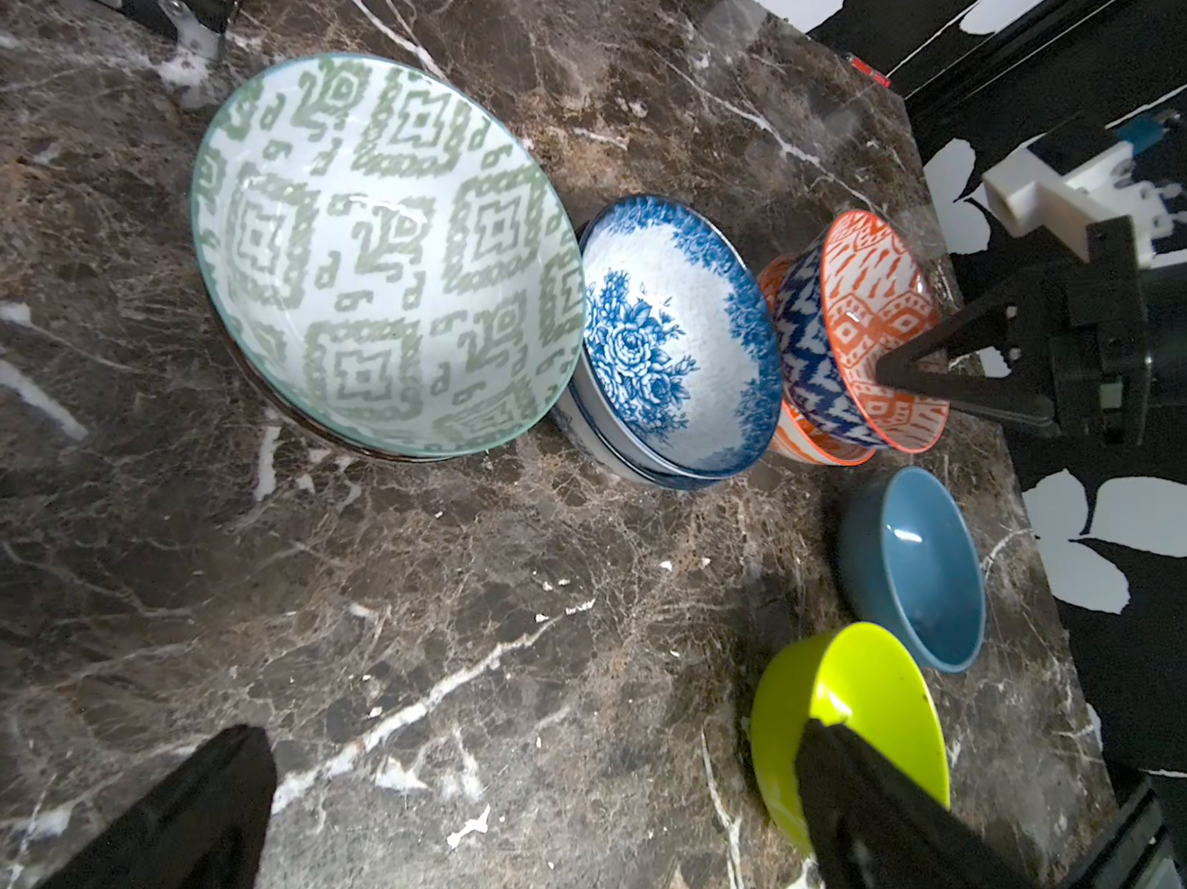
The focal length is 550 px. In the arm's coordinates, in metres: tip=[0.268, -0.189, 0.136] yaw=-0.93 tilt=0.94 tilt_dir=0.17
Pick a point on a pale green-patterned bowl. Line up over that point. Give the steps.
Pale green-patterned bowl: pixel (384, 254)
Spot straight below the gripper: (352, 695)
Error right in the picture ≈ -0.012 m (measured in the arm's xy plane; from this camera angle, the point appears right of the landing spot)
Error up in the picture ≈ 0.144 m
Picture right, in the arm's axes = (cos(yaw), sin(yaw)) = (cos(-0.93), sin(-0.93)) = (0.598, -0.802)
Picture up, in the arm's axes = (-sin(yaw), cos(yaw)) = (0.802, 0.598)
Move = error right · picture right + error up · picture up = -0.012 · (0.598, -0.802) + 0.144 · (0.802, 0.598) = (0.108, 0.096) m
Target = tip + move = (0.268, -0.189) + (0.108, 0.096) = (0.376, -0.093) m
Length of the move = √(0.108² + 0.096²) = 0.144 m
Lined up before the move (within 0.02 m)? 0.144 ≥ 0.02, so no
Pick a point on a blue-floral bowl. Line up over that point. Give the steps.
Blue-floral bowl: pixel (680, 337)
Spot straight below the gripper: (352, 695)
Error right in the picture ≈ 0.136 m
Error up in the picture ≈ 0.152 m
Picture right, in the arm's axes = (cos(yaw), sin(yaw)) = (cos(-0.93), sin(-0.93)) = (0.598, -0.802)
Picture up, in the arm's axes = (-sin(yaw), cos(yaw)) = (0.802, 0.598)
Move = error right · picture right + error up · picture up = 0.136 · (0.598, -0.802) + 0.152 · (0.802, 0.598) = (0.203, -0.018) m
Target = tip + move = (0.268, -0.189) + (0.203, -0.018) = (0.471, -0.207) m
Length of the move = √(0.203² + (-0.018)²) = 0.204 m
Lined up before the move (within 0.02 m)? 0.204 ≥ 0.02, so no
